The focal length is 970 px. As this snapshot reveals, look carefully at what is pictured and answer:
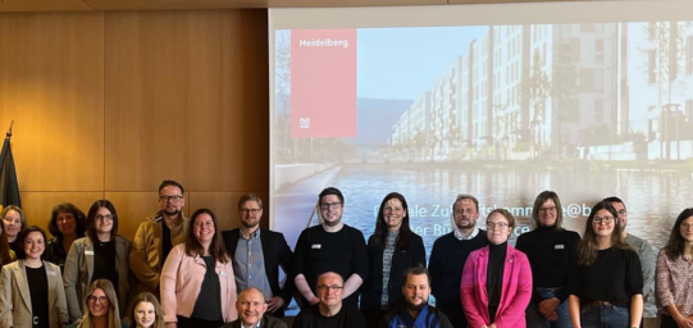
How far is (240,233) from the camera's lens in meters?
6.37

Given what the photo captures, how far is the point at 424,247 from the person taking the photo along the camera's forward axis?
6.49 meters

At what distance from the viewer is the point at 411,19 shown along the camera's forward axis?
6.98 meters

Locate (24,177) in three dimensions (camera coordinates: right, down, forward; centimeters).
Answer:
(-238, 10, 736)

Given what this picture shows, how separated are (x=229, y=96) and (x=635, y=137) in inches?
116

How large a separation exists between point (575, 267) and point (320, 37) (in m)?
2.50

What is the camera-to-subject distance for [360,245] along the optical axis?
6.25 metres

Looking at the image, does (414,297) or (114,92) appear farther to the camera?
(114,92)

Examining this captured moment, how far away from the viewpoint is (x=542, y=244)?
242 inches

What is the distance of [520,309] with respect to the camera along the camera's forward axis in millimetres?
5723

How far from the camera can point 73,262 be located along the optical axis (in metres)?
6.43

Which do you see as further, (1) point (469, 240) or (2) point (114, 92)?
(2) point (114, 92)

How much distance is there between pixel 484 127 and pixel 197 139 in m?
2.11

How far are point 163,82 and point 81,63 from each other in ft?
2.09

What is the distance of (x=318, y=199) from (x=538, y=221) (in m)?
1.54

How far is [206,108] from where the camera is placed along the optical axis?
7.23 m

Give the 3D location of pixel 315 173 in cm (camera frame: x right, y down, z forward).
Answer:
(-21, 7, 689)

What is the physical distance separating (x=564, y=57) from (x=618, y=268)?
1729 millimetres

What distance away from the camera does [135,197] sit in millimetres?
7235

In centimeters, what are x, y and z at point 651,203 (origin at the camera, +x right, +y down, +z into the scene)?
(211, 27, 657)

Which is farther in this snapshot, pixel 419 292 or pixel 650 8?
pixel 650 8
